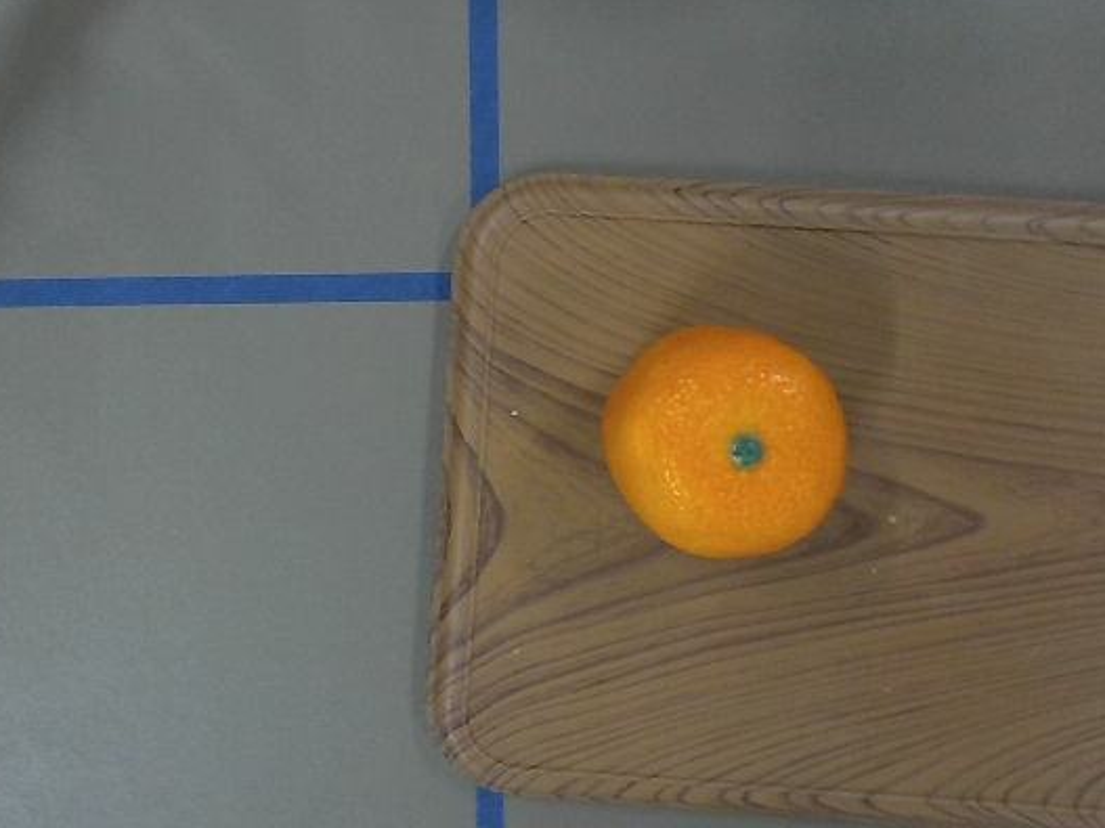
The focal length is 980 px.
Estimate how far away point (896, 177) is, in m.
0.332
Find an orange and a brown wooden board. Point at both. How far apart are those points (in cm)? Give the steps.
Orange: at (726, 439), depth ≈ 28.2 cm
Brown wooden board: at (778, 642), depth ≈ 33.1 cm
Offset in the image plane ≈ 8.1 cm
Depth offset = 33.1 − 28.2 = 4.9 cm
Straight-line distance = √(offset in the image plane² + depth offset²) = √(8.1² + 4.9²) = 9.5 cm
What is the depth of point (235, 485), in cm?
34.2
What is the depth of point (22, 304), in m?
0.342
